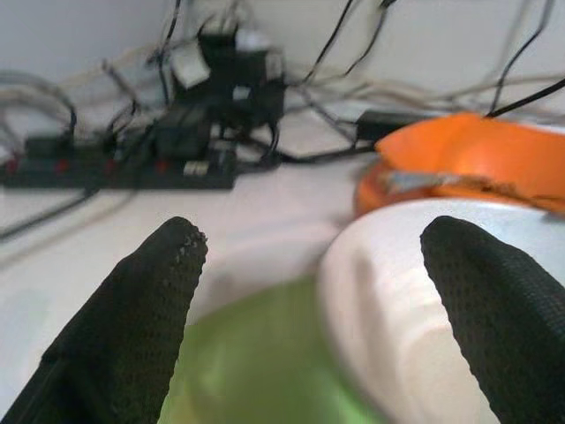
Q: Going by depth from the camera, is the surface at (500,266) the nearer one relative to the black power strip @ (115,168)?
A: Yes.
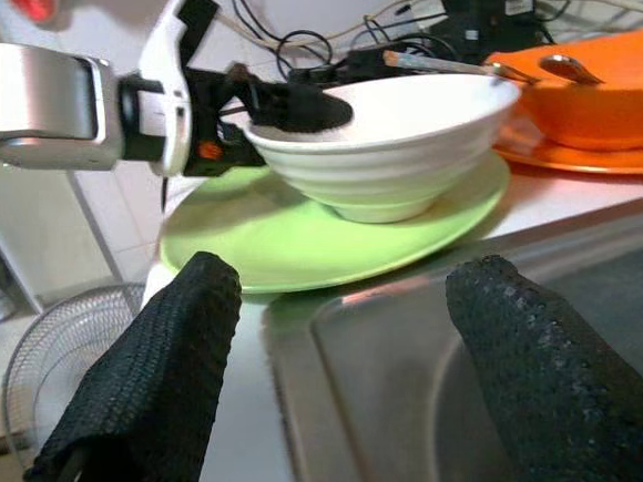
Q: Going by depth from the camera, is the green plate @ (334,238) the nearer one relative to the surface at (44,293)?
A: Yes.
